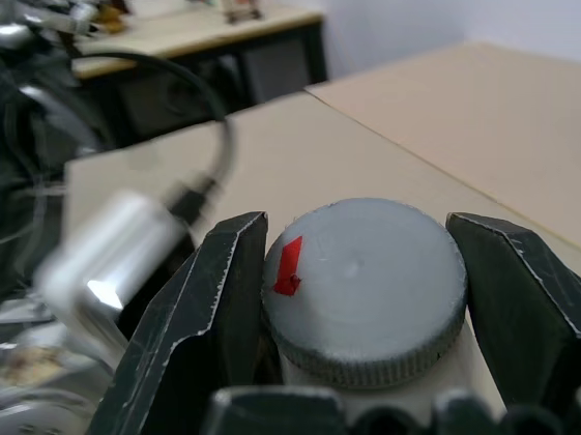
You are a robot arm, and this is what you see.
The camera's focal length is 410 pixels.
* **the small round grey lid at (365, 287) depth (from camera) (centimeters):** 8.7
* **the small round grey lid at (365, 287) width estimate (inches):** 1.7
